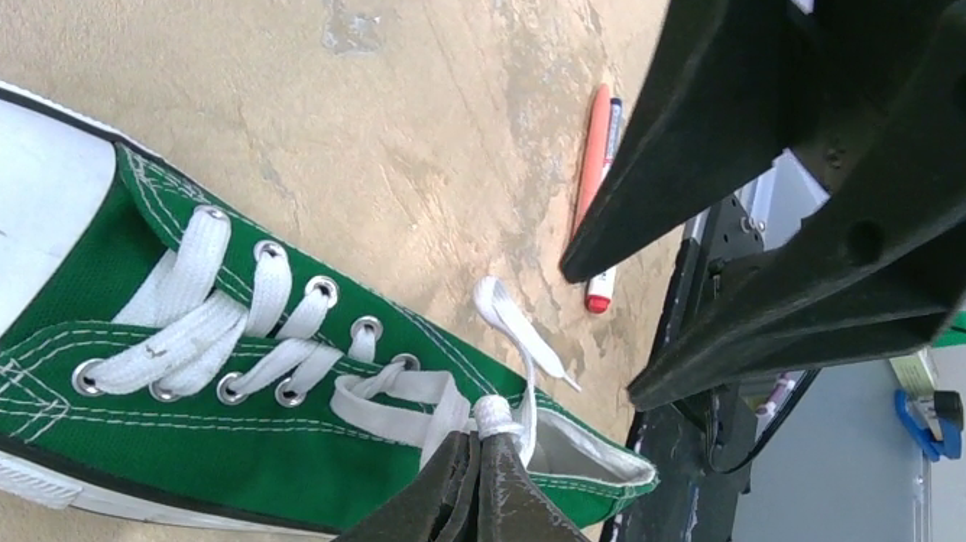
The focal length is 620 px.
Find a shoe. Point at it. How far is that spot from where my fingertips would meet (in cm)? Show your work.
Where the fingertips would meet: pixel (481, 445), depth ≈ 14.8 cm
Shoe: pixel (154, 373), depth ≈ 15.0 cm
Forward = object depth - fingertip depth = 15.0 - 14.8 = 0.2 cm
Right of the fingertips ≈ -8.0 cm
Down from the fingertips ≈ -1.7 cm
Total distance = √(forward² + right² + down²) = √(0.2² + (-8.0)² + (-1.7)²) = 8.2 cm
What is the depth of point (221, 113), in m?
0.218
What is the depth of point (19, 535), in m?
0.160
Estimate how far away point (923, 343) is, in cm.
15.7
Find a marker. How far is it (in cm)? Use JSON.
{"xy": [600, 305], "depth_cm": 34.5}
